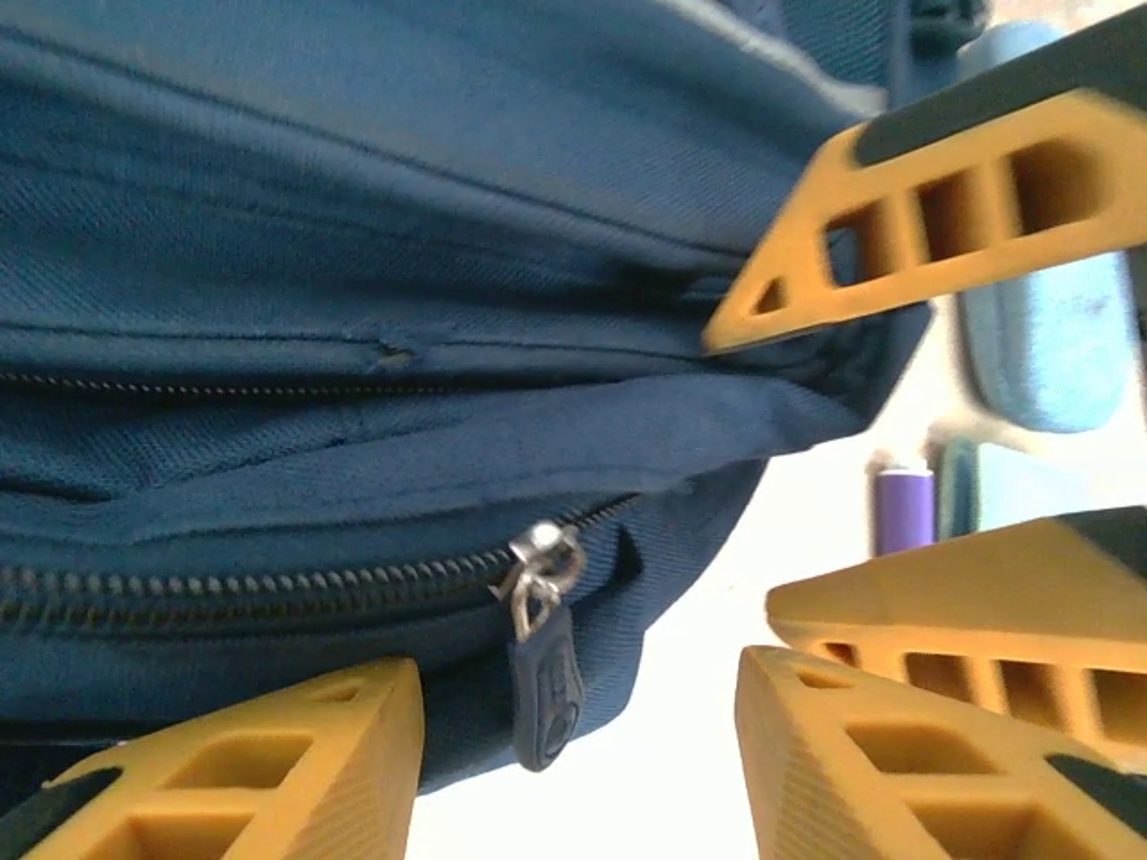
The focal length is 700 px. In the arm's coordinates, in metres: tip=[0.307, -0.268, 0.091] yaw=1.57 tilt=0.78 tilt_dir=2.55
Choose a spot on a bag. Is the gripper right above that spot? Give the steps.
Bag: pixel (364, 276)
Where the gripper would land: (564, 677)
Error right in the picture: about -0.029 m
Error up in the picture: about 0.052 m
Picture right, in the arm's axes = (cos(yaw), sin(yaw)) = (cos(1.57), sin(1.57)) = (0.001, 1.000)
Picture up, in the arm's axes = (-sin(yaw), cos(yaw)) = (-1.000, 0.001)
Move = error right * picture right + error up * picture up = -0.029 * (0.001, 1.000) + 0.052 * (-1.000, 0.001) = (-0.052, -0.029) m
New position = tip + move = (0.307, -0.268) + (-0.052, -0.029) = (0.255, -0.297) m
Distance to move = sqrt((-0.052)^2 + (-0.029)^2) = 0.060 m
Lined up (within 0.02 m)? 0.060 >= 0.02, so no
